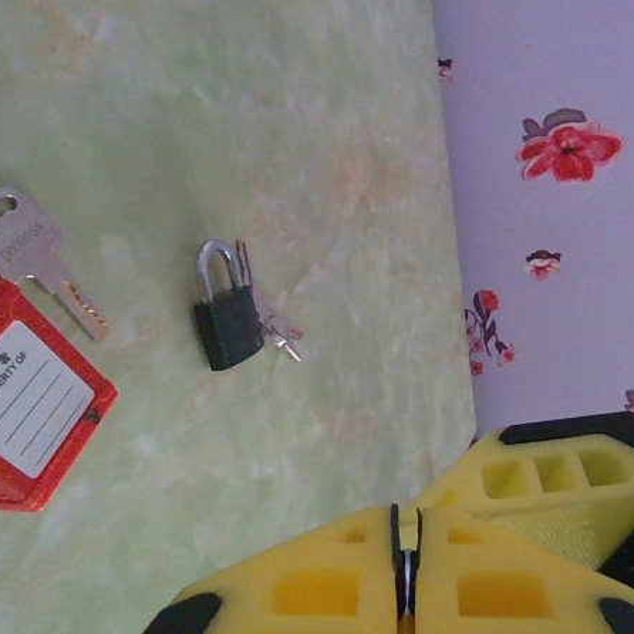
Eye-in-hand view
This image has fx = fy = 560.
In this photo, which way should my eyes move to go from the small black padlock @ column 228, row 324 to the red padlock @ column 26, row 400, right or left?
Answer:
Left.
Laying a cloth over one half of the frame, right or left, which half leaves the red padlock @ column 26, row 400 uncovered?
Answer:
Right.
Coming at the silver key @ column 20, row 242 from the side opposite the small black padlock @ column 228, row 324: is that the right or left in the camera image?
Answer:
Left.
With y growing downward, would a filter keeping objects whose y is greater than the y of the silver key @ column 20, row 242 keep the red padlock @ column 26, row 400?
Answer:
Yes.
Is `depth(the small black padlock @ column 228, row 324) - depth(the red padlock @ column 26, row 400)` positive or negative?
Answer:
Positive.
